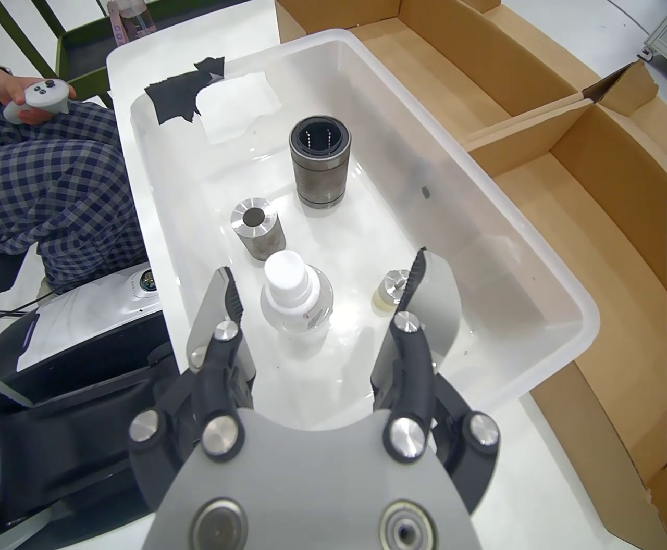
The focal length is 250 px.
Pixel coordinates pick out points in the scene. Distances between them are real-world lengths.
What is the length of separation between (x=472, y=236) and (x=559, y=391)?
12.4cm

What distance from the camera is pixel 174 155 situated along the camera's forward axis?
23.3 centimetres

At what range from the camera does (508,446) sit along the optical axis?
0.18 meters

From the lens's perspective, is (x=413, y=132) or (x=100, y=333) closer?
(x=413, y=132)

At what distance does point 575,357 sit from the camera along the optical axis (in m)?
0.12

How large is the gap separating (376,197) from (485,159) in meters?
0.11

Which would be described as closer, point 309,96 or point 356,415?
point 356,415

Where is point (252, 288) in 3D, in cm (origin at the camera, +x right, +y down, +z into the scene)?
(-6.5, 2.2, 23.3)

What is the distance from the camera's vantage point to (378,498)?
0.157ft

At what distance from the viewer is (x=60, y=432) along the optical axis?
0.40 metres

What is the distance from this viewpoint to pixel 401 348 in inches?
3.08

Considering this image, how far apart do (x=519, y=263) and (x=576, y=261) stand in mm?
157

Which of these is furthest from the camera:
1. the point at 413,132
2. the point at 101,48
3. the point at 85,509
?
the point at 101,48

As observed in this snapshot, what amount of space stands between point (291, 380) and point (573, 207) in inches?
13.49

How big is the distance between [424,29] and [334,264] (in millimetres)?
398

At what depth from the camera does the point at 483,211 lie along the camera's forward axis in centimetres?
15.5

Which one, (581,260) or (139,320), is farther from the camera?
(139,320)

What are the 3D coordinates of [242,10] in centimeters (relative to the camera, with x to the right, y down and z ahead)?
(-14.1, -45.3, 41.5)

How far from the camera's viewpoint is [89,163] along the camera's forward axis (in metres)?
0.37

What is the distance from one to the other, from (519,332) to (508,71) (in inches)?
12.40

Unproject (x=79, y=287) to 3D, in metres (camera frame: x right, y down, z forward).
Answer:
(-0.501, 0.048, 0.497)

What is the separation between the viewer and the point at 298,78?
228mm

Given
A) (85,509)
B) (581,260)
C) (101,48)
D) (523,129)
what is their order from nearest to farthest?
1. (523,129)
2. (581,260)
3. (85,509)
4. (101,48)
